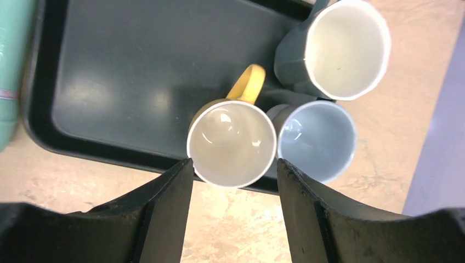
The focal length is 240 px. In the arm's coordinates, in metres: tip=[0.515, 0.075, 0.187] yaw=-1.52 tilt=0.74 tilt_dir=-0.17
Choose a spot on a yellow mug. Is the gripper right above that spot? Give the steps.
Yellow mug: pixel (231, 137)
Spot straight below the gripper: (211, 145)
Offset right in the picture: about 0.027 m
Offset up in the picture: about 0.008 m
Picture right, in the arm's axes = (cos(yaw), sin(yaw)) = (cos(-1.52), sin(-1.52)) = (0.051, -0.999)
Picture up, in the arm's axes = (-sin(yaw), cos(yaw)) = (0.999, 0.051)
Move = offset right * picture right + offset up * picture up = 0.027 * (0.051, -0.999) + 0.008 * (0.999, 0.051) = (0.009, -0.027) m
New position = tip + move = (0.515, 0.075) + (0.009, -0.027) = (0.524, 0.048) m
Distance to move = sqrt(0.009^2 + (-0.027)^2) = 0.028 m
Lined up (within 0.02 m)? 0.028 >= 0.02, so no
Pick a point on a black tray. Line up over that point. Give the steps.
Black tray: pixel (136, 59)
Spot straight below the gripper: (211, 145)
Offset right in the picture: about -0.085 m
Offset up in the picture: about 0.100 m
Picture right, in the arm's axes = (cos(yaw), sin(yaw)) = (cos(-1.52), sin(-1.52)) = (0.051, -0.999)
Picture up, in the arm's axes = (-sin(yaw), cos(yaw)) = (0.999, 0.051)
Move = offset right * picture right + offset up * picture up = -0.085 * (0.051, -0.999) + 0.100 * (0.999, 0.051) = (0.096, 0.090) m
New position = tip + move = (0.515, 0.075) + (0.096, 0.090) = (0.611, 0.165) m
Distance to move = sqrt(0.096^2 + 0.090^2) = 0.132 m
Already lined up (within 0.02 m)? 0.132 >= 0.02, so no
